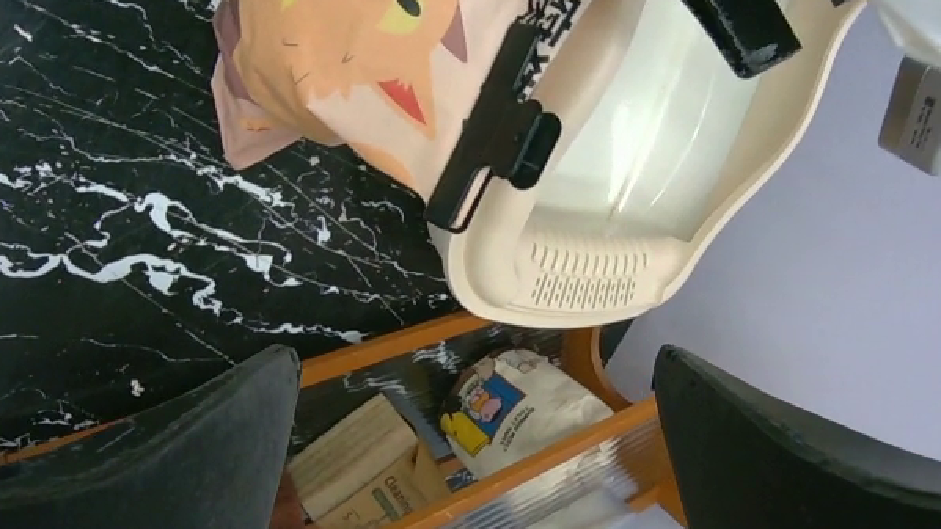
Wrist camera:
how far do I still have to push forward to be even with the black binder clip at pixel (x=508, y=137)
Approximately 14.1cm.
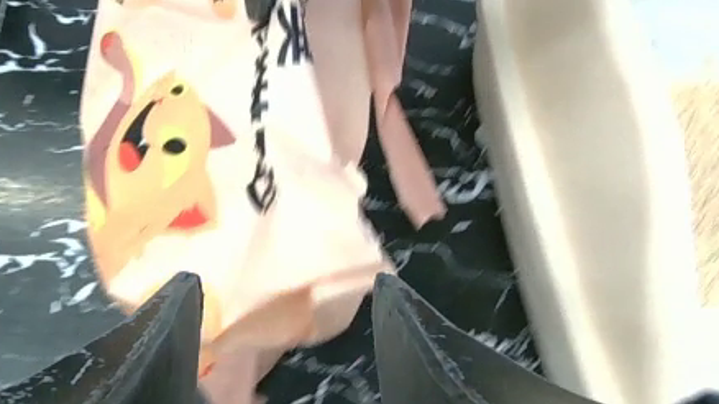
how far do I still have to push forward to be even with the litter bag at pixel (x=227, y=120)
Approximately 10.4cm.
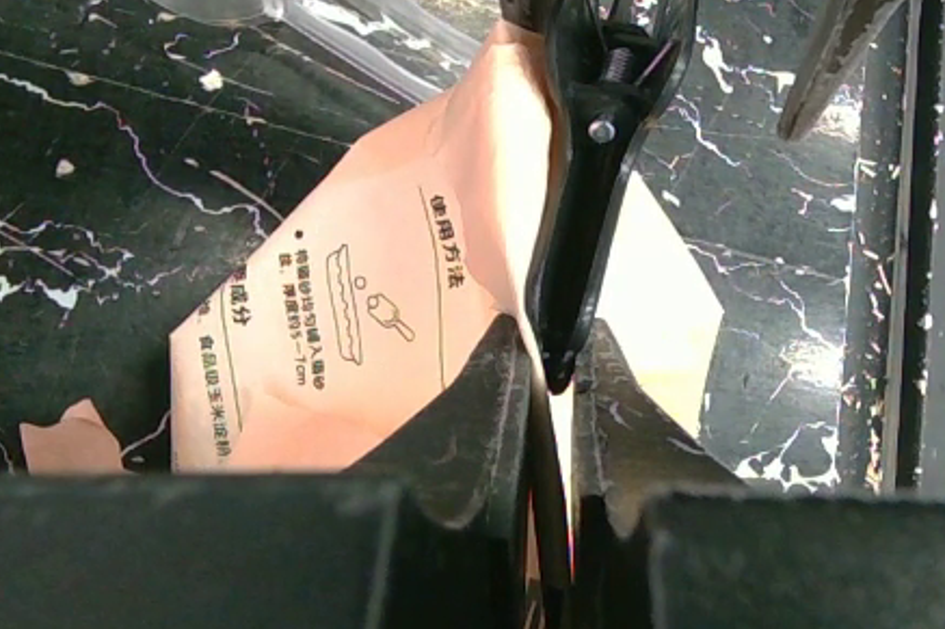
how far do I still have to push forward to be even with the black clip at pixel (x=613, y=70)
Approximately 3.4cm.
